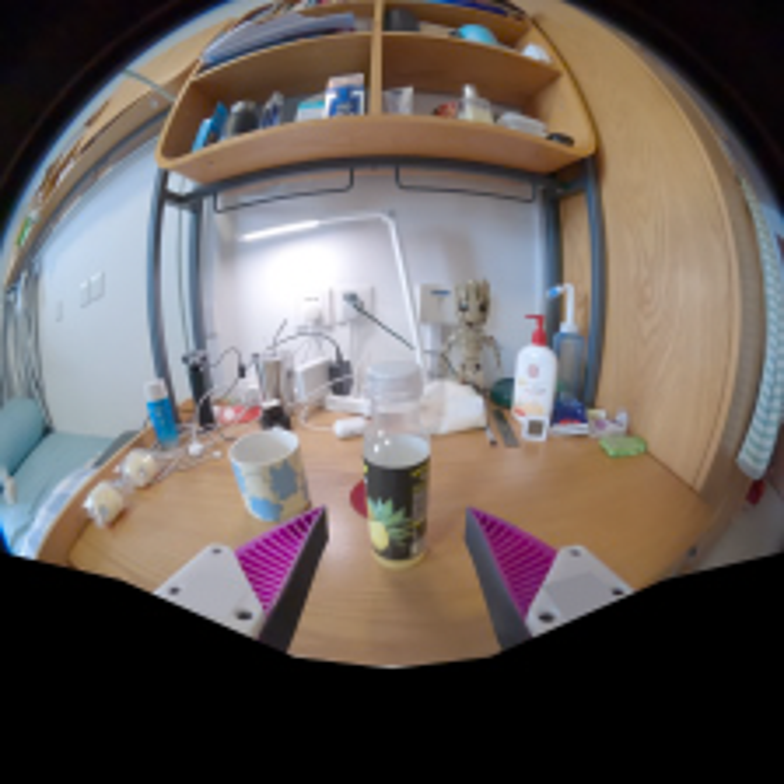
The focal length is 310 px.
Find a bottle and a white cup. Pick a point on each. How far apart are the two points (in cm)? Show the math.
Bottle: at (397, 449), depth: about 20.8 cm
White cup: at (267, 470), depth: about 27.9 cm
Offset in the image plane: about 13.4 cm
Depth offset = 27.9 - 20.8 = 7.1 cm
Total distance = sqrt(offset in the image plane^2 + depth offset^2) = sqrt(13.4^2 + 7.1^2) = 15.2 cm
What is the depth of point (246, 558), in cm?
8.9
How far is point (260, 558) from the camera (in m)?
0.09
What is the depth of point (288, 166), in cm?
43.5
